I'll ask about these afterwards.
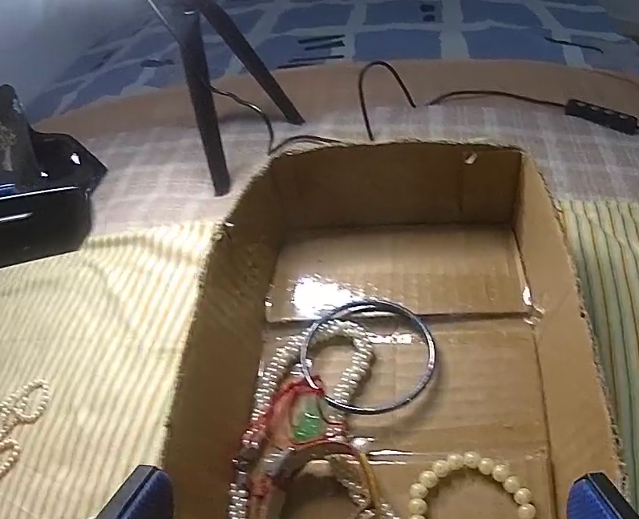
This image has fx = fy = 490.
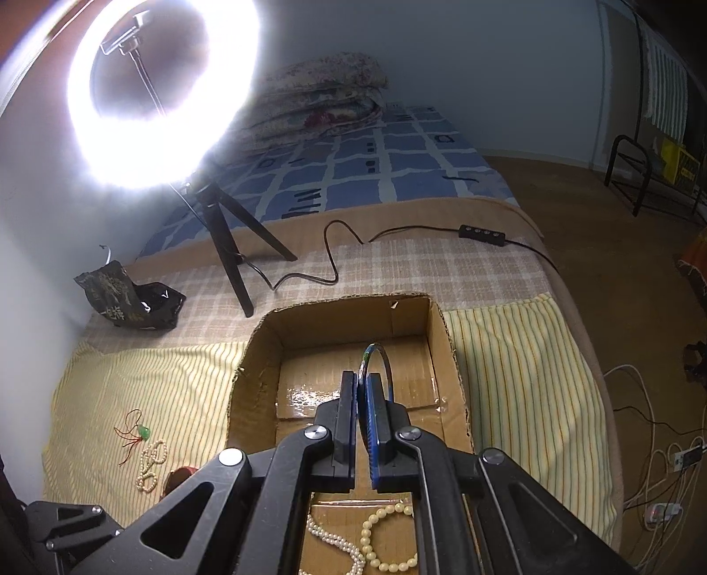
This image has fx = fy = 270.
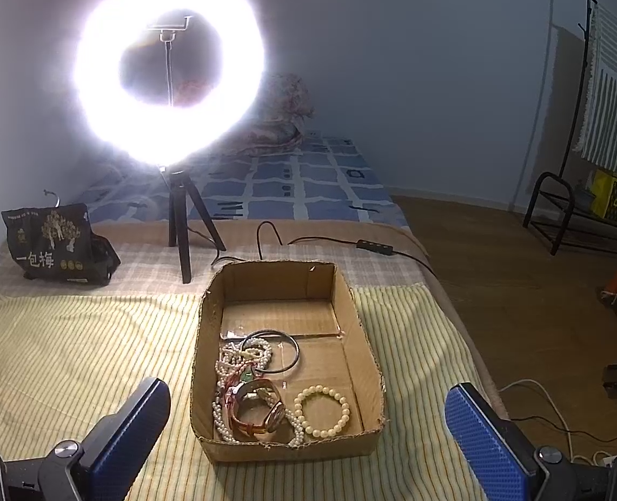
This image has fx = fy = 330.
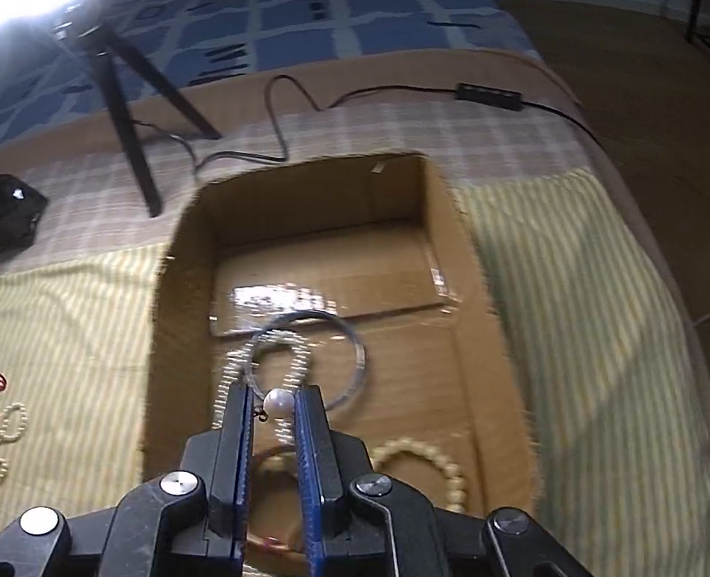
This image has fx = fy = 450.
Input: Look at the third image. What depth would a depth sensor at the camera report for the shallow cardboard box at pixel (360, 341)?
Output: 351 millimetres.
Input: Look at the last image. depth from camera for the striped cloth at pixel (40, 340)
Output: 301 millimetres.
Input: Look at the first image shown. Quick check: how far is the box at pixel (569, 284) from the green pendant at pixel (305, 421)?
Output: 144 millimetres.
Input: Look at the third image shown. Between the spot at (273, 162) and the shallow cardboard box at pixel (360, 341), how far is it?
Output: 942 millimetres.
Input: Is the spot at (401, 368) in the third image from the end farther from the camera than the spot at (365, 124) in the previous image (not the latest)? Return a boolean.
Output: False
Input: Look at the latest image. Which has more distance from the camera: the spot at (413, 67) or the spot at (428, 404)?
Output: The spot at (413, 67).
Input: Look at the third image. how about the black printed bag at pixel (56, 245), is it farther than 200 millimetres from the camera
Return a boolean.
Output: True
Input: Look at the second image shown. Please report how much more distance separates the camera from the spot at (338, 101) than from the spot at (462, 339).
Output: 491 millimetres.
